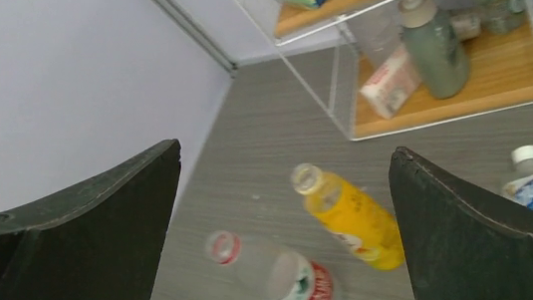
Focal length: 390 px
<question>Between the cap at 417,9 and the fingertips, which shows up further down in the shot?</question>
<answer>the fingertips</answer>
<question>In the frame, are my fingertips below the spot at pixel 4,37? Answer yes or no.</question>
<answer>yes</answer>
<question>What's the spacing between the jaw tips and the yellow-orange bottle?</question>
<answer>288 millimeters</answer>
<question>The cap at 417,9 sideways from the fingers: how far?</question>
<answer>166 millimeters to the right</answer>
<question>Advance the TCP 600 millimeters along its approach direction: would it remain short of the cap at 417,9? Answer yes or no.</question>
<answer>no</answer>
